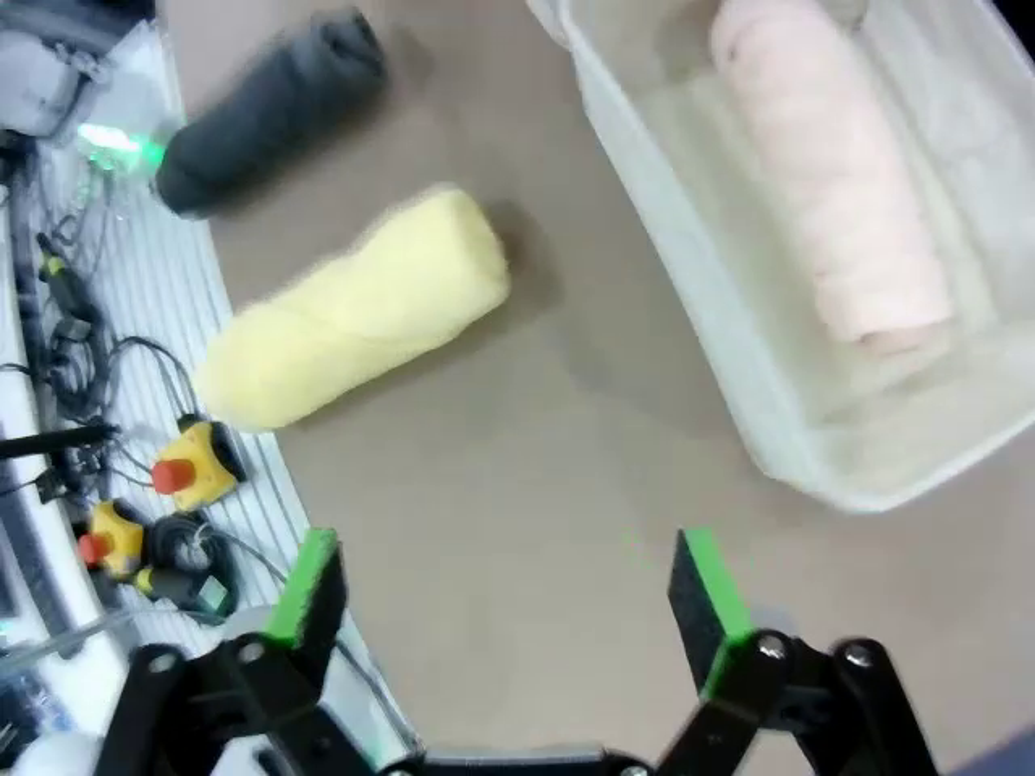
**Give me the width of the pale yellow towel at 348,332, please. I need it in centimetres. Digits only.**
8.0

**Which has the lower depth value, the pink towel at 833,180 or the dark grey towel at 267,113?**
pink towel

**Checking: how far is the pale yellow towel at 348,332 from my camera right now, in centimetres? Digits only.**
33.2

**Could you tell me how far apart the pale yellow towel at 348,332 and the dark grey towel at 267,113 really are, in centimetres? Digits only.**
17.2

